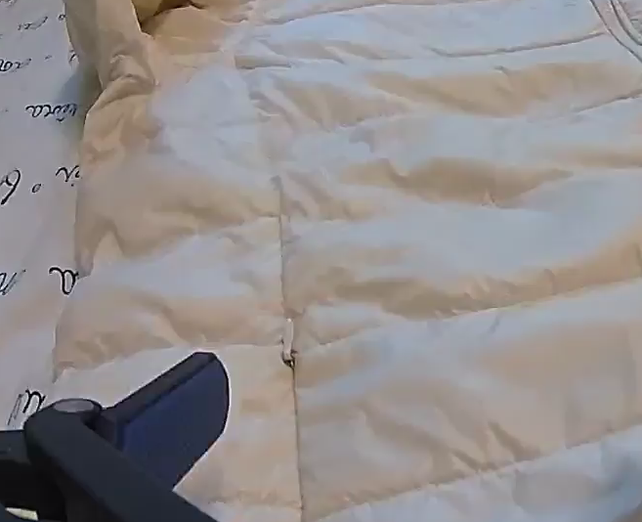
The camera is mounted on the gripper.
Input: Camera distance of the spot at pixel x=336, y=420 (inches)?
Output: 9 inches
Input: Straight-line distance, the spot at pixel x=381, y=243 to the spot at pixel x=193, y=389 (inches)?
Output: 6 inches
Input: Judging by depth only, is the spot at pixel x=331, y=444 nearer to the viewer than the spot at pixel x=525, y=10? Answer yes or no.
Output: yes
Input: What's the distance from my viewpoint to the spot at pixel x=477, y=432 (inches)?
Output: 8 inches
Input: From the camera's point of view, is the spot at pixel x=475, y=253 more than 20 inches away? Answer yes or no.
Output: no
Input: Depth reading at the spot at pixel x=193, y=389 (inches)?
Output: 5 inches
Input: In this picture, how far from the camera is the spot at pixel x=381, y=243 (inches)?
Output: 10 inches
